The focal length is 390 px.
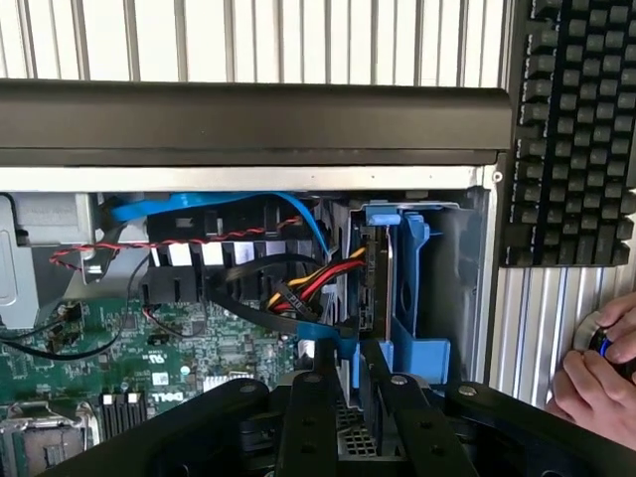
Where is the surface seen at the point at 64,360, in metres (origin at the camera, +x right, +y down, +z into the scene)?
(-0.208, 0.096, 0.318)

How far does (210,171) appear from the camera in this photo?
0.175 meters

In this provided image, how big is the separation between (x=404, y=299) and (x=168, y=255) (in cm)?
15.5

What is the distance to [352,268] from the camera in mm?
198

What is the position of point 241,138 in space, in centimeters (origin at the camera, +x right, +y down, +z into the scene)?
(-3.3, -4.6, 17.3)

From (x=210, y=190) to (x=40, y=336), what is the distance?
0.262m

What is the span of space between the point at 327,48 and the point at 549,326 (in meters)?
0.350

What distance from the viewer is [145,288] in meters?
0.260

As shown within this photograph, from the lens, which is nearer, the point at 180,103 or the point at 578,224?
the point at 180,103

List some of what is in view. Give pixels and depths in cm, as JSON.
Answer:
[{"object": "disk", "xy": [382, 263], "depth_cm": 20.9}, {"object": "keyboard", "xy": [571, 129], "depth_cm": 32.4}]

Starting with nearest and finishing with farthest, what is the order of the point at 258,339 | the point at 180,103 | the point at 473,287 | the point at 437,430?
the point at 437,430, the point at 180,103, the point at 473,287, the point at 258,339

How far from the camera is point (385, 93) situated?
17.9cm

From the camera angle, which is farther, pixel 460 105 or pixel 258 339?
pixel 258 339

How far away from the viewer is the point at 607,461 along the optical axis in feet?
0.238

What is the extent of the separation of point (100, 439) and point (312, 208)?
0.974ft

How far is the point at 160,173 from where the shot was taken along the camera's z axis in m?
0.173

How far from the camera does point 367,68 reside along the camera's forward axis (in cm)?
34.1

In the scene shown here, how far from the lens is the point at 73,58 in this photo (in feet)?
1.038
